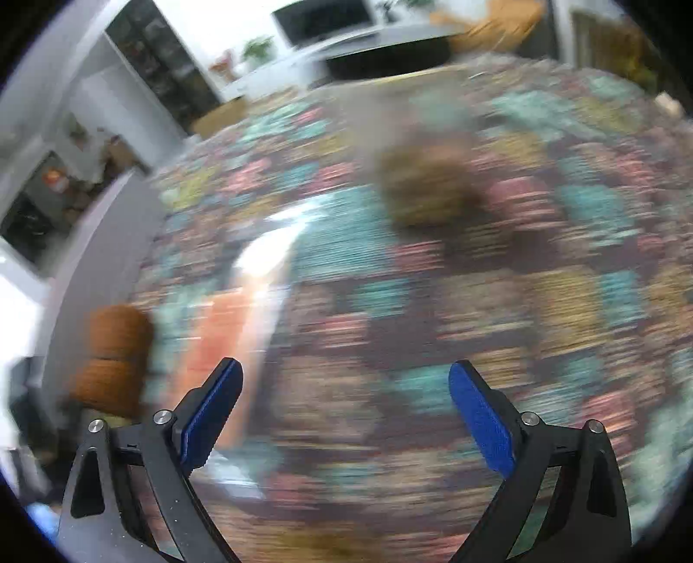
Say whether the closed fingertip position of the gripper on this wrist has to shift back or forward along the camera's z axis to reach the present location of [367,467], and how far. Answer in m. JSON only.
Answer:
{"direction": "back", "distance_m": 0.021}

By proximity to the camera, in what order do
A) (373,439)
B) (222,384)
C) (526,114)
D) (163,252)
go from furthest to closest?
(163,252) → (526,114) → (373,439) → (222,384)

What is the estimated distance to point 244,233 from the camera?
0.233 meters

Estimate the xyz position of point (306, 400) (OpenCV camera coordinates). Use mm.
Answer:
(-20, 62, 137)

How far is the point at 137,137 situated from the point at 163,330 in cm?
416.6

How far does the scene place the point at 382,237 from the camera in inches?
6.84

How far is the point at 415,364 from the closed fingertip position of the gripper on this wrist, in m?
0.036

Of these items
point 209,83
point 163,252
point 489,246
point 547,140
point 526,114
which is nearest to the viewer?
point 489,246

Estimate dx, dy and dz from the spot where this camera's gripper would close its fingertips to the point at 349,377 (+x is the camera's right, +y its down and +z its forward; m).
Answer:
(0.003, 0.011, 0.007)

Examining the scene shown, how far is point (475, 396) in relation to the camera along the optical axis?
8.3 centimetres

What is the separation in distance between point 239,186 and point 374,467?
31.1 centimetres

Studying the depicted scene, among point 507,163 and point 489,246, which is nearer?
point 489,246

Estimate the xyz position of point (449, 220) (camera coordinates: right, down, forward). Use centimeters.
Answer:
(7.0, -4.4, 16.1)

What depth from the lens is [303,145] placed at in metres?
0.285

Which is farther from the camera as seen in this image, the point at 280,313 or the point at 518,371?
the point at 280,313

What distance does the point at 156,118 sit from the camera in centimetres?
235.7

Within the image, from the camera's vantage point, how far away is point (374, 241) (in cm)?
17.5

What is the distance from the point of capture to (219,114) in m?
2.206

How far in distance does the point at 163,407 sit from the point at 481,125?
1.257 feet

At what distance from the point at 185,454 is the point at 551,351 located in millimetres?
157

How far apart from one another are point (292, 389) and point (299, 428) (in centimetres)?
2.3

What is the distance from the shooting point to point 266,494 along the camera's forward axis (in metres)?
0.114

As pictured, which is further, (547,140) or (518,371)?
(547,140)

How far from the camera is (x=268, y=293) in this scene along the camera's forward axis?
0.607 ft

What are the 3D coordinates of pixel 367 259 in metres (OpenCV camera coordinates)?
(0.015, -0.017, 0.169)

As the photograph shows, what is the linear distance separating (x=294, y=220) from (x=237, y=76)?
3135mm

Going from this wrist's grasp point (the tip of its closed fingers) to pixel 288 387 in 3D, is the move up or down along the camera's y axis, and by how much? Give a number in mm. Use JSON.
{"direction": "down", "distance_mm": 22}
